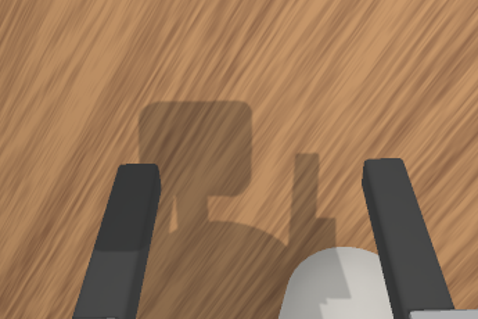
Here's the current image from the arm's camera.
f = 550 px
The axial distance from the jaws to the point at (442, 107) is 0.141 m.
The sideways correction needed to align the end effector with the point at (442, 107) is 0.112 m right.
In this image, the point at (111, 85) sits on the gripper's left.
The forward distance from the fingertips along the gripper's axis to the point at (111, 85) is 0.186 m.
